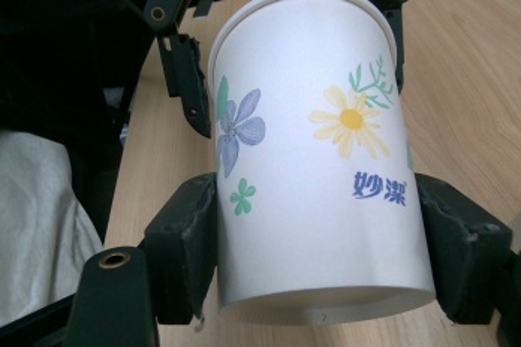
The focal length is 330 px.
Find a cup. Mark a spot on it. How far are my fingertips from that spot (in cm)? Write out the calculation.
Where the fingertips would meet: pixel (311, 198), depth: about 11.2 cm
Cup: pixel (313, 150), depth: about 7.5 cm
Forward = object depth - fingertip depth = 7.5 - 11.2 = -3.7 cm
Right of the fingertips: about -0.2 cm
Down from the fingertips: about -1.3 cm
Straight-line distance = sqrt(forward^2 + right^2 + down^2) = sqrt((-3.7)^2 + (-0.2)^2 + (-1.3)^2) = 3.9 cm
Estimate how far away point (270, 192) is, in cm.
7.4
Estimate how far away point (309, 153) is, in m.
0.075
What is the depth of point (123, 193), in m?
0.266
